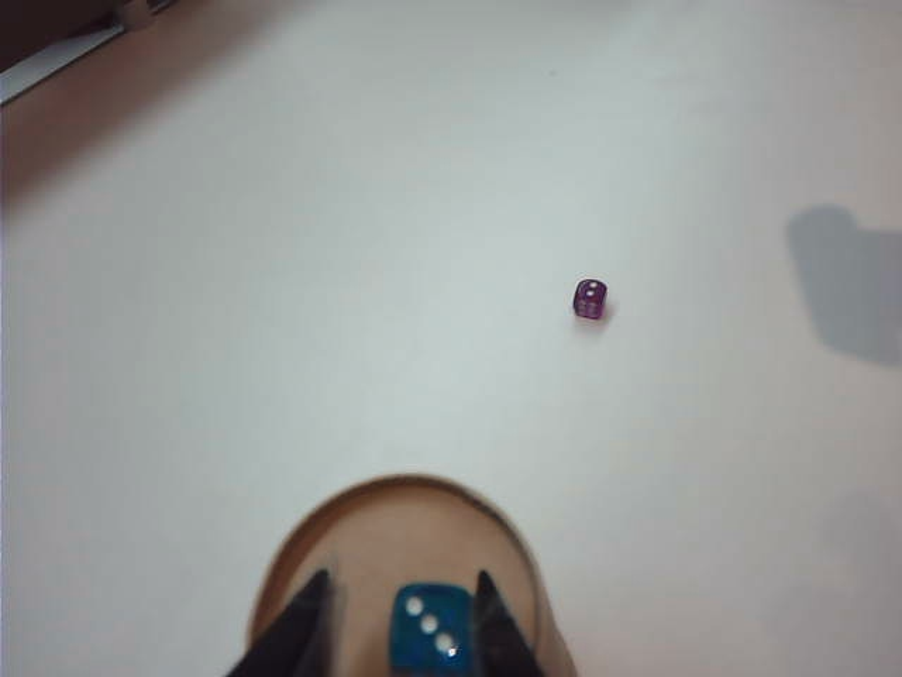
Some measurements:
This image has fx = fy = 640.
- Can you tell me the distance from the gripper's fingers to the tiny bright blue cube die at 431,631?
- About 1.4cm from the tiny bright blue cube die at 431,631.
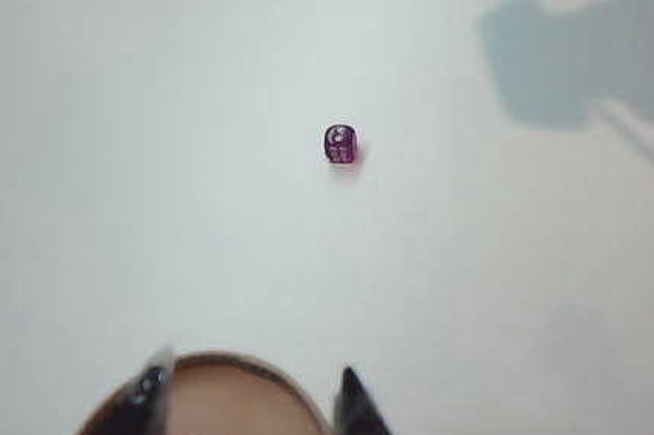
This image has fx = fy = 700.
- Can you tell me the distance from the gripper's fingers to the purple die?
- About 19.0cm from the purple die.
